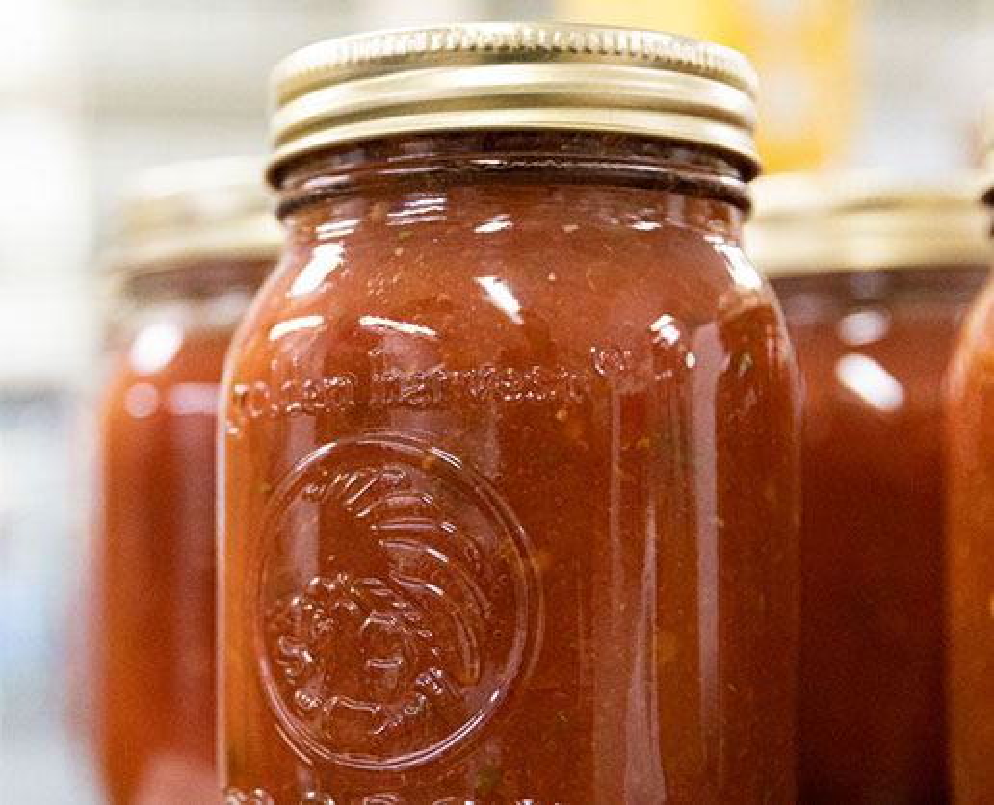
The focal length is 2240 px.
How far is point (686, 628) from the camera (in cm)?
33.1
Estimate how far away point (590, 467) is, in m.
0.323
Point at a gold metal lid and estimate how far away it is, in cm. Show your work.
Pixel: (513, 85)
Opposite edges: (274, 89), (756, 85)
Span in the image = sqrt((756 - 274)**2 + (89 - 85)**2) = 482 px
True span ~ 7.2 cm
Distance = focal length * true span / span in the image = 2240 * 7.2 / 482 = 33.5 cm
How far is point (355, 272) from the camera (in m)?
0.339
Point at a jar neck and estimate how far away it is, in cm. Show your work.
Pixel: (523, 162)
Opposite edges: (280, 174), (742, 178)
Span in the image = sqrt((742 - 280)**2 + (178 - 174)**2) = 462 px
True span ~ 7.0 cm
Distance = focal length * true span / span in the image = 2240 * 7.0 / 462 = 33.9 cm
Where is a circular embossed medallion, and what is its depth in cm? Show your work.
Pixel: (390, 601)
Opposite edges: (382, 767), (397, 436)
Span in the image = sqrt((397 - 382)**2 + (767 - 436)**2) = 331 px
True span ~ 4.9 cm
Distance = focal length * true span / span in the image = 2240 * 4.9 / 331 = 33.2 cm
